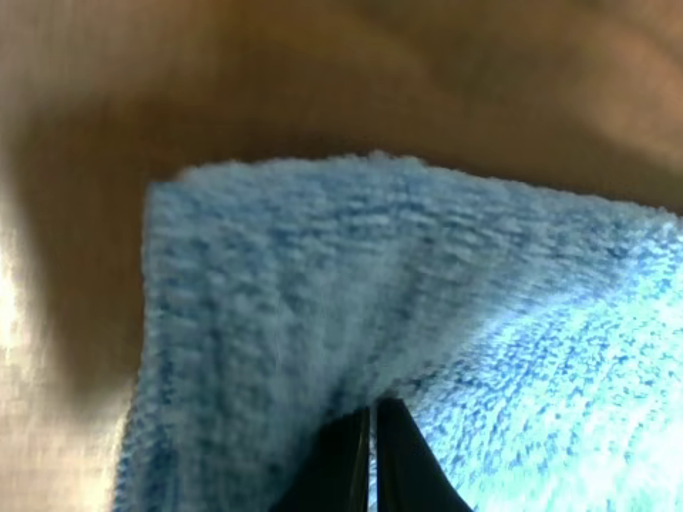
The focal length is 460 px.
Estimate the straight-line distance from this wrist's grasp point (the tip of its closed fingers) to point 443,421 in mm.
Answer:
23

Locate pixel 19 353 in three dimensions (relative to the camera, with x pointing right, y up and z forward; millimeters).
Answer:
(-51, -15, 75)

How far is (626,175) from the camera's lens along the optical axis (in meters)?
0.096

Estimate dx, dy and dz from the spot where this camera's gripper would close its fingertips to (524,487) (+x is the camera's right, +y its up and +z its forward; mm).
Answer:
(46, -30, 29)

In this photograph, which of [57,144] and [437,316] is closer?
[57,144]

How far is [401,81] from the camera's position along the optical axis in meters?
0.075

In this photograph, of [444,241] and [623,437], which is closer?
[444,241]

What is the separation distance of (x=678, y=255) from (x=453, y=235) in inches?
2.39

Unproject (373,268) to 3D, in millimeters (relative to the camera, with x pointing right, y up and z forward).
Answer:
(6, -2, 83)

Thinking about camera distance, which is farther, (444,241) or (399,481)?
(444,241)

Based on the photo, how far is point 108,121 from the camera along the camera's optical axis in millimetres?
66

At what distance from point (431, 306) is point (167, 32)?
0.212 feet

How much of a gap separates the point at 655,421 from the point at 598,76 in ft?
0.350

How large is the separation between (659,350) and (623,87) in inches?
2.84

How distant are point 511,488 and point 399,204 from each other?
9.2cm

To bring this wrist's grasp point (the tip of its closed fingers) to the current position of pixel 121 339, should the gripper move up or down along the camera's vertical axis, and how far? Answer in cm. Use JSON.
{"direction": "up", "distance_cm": 2.0}

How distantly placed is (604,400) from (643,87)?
3.18 inches

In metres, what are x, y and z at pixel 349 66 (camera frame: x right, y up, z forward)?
(0.001, 0.029, 0.071)

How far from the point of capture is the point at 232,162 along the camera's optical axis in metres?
0.072

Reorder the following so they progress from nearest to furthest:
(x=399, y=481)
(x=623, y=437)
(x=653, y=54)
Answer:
(x=399, y=481) → (x=653, y=54) → (x=623, y=437)

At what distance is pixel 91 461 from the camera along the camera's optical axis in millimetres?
87

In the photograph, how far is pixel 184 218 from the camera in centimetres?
7.1

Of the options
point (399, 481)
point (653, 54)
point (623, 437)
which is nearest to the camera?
point (399, 481)

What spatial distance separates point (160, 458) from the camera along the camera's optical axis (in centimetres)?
8.1

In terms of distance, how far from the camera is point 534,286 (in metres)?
0.097

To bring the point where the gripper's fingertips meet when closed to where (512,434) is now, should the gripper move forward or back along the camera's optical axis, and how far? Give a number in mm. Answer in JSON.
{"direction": "forward", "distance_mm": 21}

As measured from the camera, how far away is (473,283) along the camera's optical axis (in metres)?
0.092
